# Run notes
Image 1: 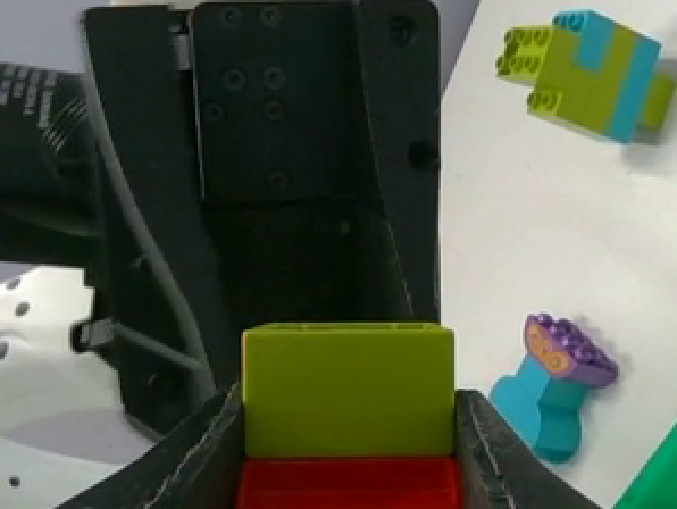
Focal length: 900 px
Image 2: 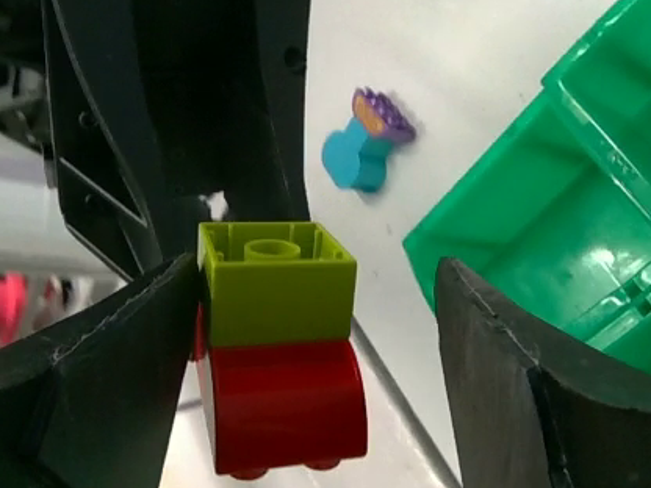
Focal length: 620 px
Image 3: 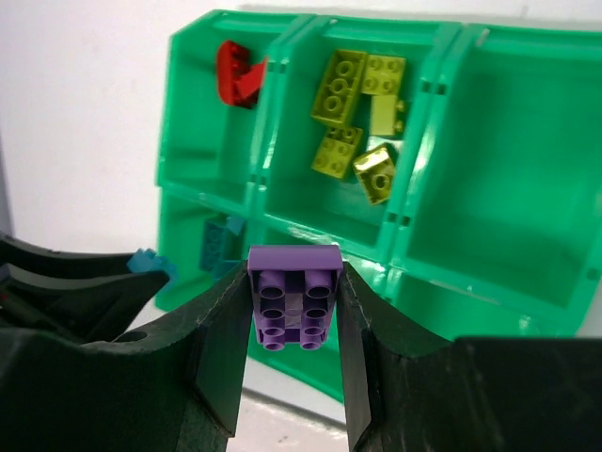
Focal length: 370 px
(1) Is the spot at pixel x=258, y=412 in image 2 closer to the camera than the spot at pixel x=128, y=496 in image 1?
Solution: no
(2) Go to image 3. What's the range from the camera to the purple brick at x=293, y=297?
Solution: approximately 138 mm
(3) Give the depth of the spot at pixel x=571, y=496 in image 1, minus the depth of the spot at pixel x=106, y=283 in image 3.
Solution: -191 mm
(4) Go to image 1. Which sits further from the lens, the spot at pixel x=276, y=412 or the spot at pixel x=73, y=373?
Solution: the spot at pixel x=73, y=373
